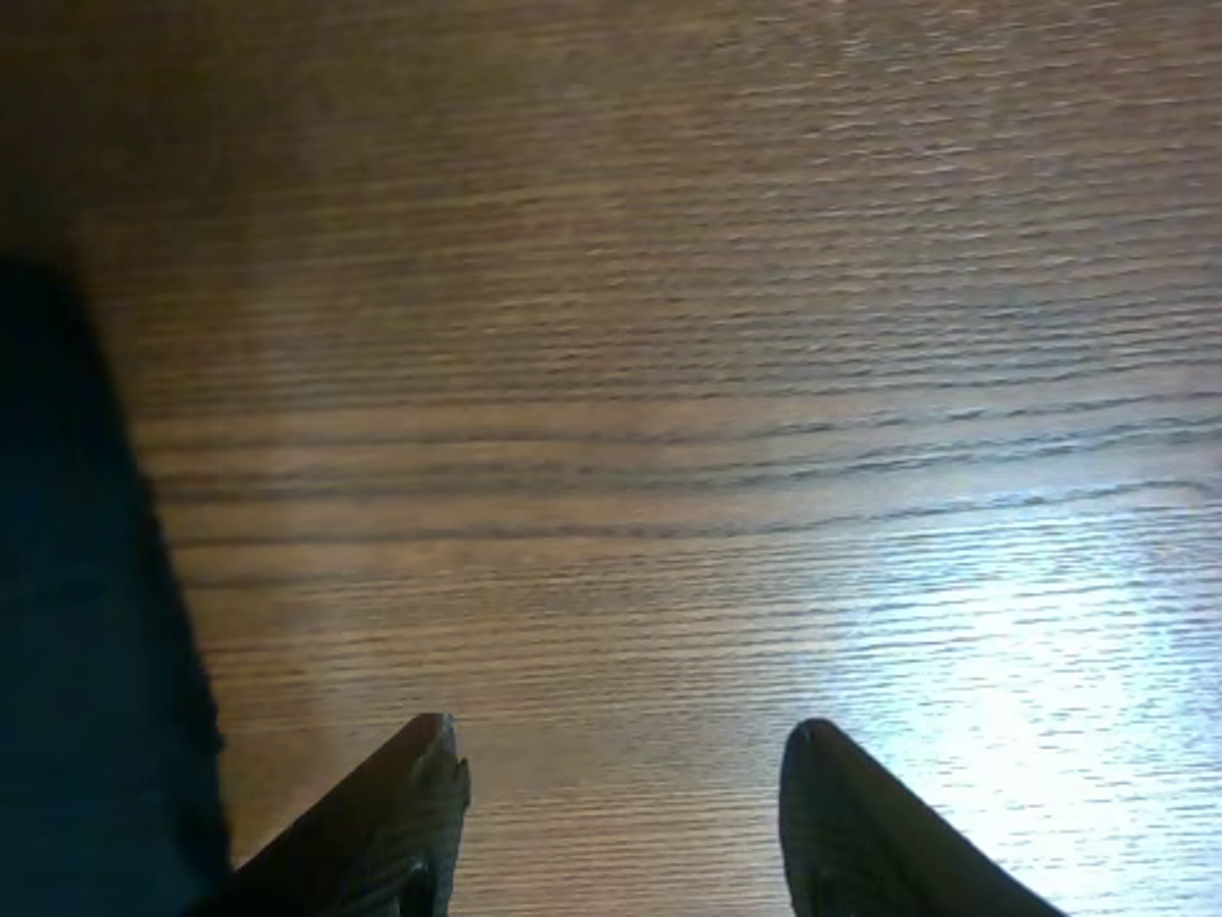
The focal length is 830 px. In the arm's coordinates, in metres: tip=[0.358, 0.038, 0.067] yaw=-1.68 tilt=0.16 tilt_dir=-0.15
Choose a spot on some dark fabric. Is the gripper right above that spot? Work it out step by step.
Dark fabric: at (19, 739)
Spot straight below the gripper: (617, 528)
Offset right in the picture ≈ -0.134 m
Offset up in the picture ≈ -0.052 m
Picture right, in the arm's axes = (cos(yaw), sin(yaw)) = (cos(-1.68), sin(-1.68)) = (-0.109, -0.994)
Picture up, in the arm's axes = (-sin(yaw), cos(yaw)) = (0.994, -0.109)
Move = offset right × picture right + offset up × picture up = -0.134 × (-0.109, -0.994) + (-0.052) × (0.994, -0.109) = (-0.037, 0.139) m
Target = tip + move = (0.358, 0.038) + (-0.037, 0.139) = (0.321, 0.177) m
Distance to move = √((-0.037)² + 0.139²) = 0.144 m
Lined up (within 0.02 m)? 0.144 ≥ 0.02, so no
